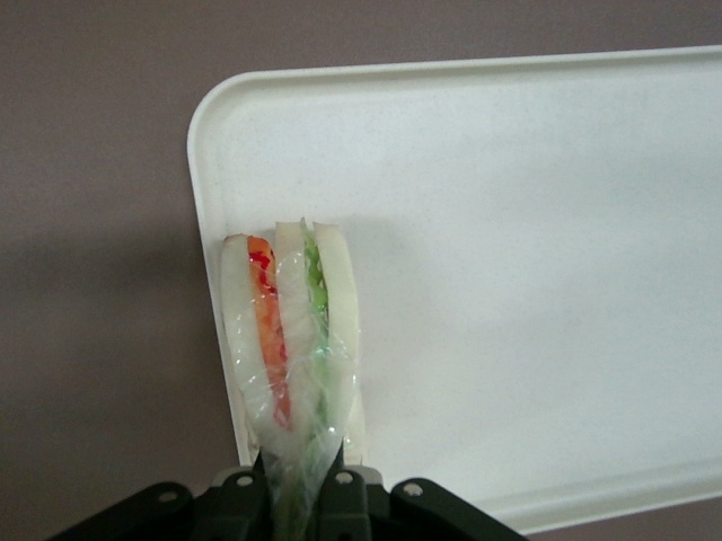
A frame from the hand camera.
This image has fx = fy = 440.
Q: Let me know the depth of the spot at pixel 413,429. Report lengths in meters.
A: That's 0.246 m.
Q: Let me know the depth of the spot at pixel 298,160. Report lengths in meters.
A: That's 0.211 m.
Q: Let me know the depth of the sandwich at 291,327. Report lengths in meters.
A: That's 0.142 m.
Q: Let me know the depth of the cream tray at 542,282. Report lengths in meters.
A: That's 0.242 m.
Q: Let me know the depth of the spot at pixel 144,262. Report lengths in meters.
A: That's 0.212 m.
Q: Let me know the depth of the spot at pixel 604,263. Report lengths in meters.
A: That's 0.245 m.
